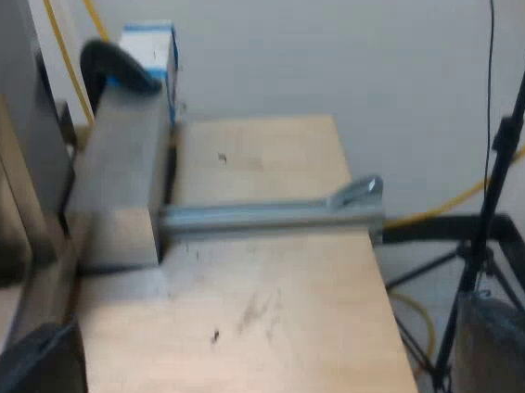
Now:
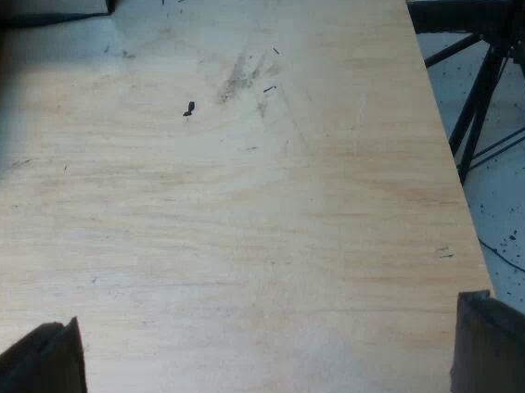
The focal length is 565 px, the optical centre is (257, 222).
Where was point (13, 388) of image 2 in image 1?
on the gripper
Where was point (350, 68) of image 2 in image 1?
[333, 305]
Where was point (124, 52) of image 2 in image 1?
[169, 293]
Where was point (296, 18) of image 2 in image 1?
[294, 267]
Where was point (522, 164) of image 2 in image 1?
hidden
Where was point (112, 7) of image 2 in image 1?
[161, 260]
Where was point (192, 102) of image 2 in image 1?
[217, 331]
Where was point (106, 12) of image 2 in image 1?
[156, 263]
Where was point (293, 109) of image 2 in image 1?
[292, 337]
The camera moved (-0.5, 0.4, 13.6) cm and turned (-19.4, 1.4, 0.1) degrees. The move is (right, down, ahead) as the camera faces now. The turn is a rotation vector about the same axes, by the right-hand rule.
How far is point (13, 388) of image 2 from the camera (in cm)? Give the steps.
Match in image 1: it moves with the camera, so can't triangulate
Depth by eye ≈ 7.9 cm
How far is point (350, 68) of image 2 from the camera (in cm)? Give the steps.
Match in image 1: (333, 305)
Lens distortion: small
Without the rotation = (333, 305) rotated by (19.4, -1.4, -0.1) degrees = (319, 112)
Disparity in y = 112 - 68 = 44 px
Pixels from centre = 112 - 222 = -110 px
Depth = (focal length · move down - pixels from centre · move ahead) / disparity = (565 · 0.4 - (-110) · 13.6) / 44 = (226 - (-1496)) / 44 = 1722 / 44 = 39.1 cm
